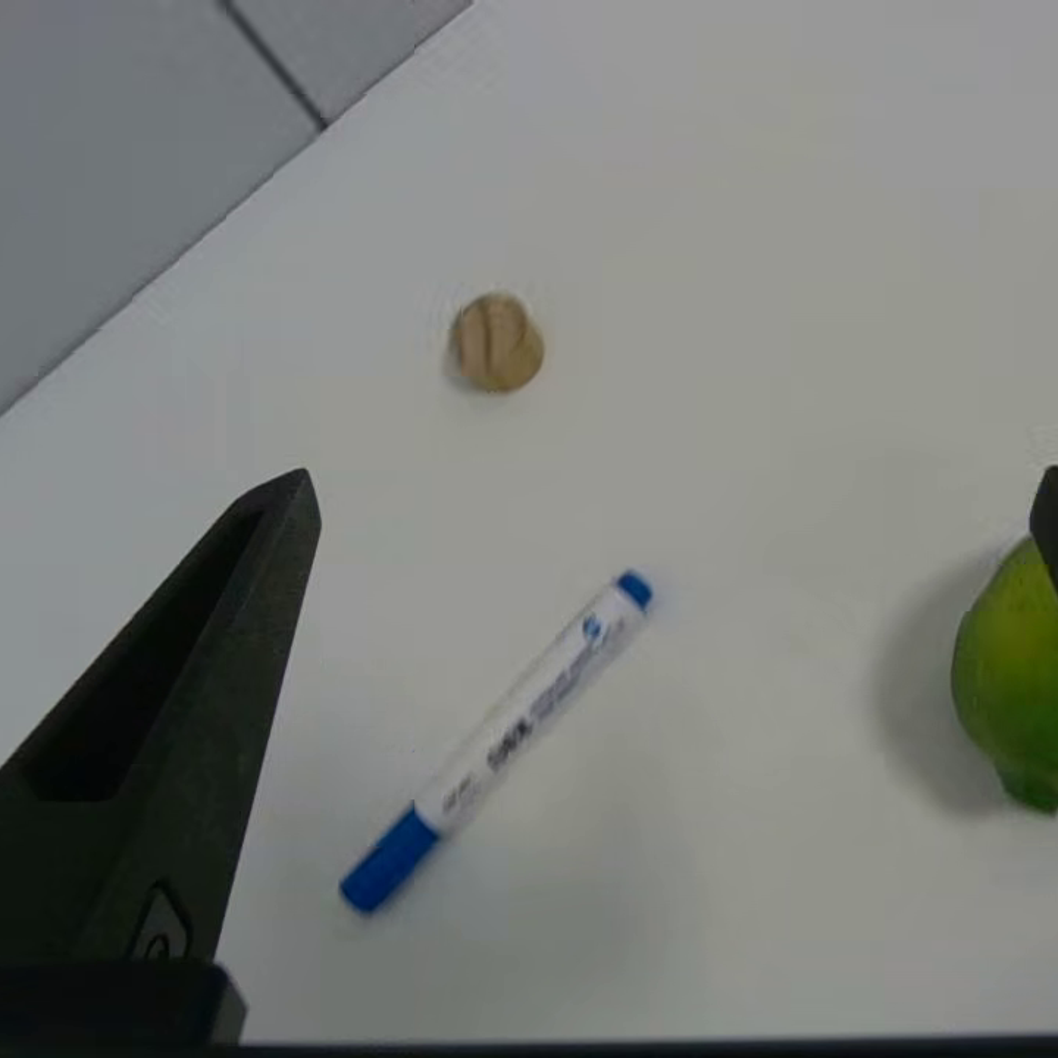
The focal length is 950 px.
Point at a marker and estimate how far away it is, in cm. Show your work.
Position in the image: (498, 736)
Endpoints: (352, 908), (646, 579)
Apparent size = sqrt((646 - 352)^2 + (908 - 579)^2) = 441 px
Actual size: about 14.5 cm
Depth = focal length * actual size / apparent size = 950 * 14.5 / 441 = 31.2 cm
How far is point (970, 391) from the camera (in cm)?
31.8
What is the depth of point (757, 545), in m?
0.323
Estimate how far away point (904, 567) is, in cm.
30.7
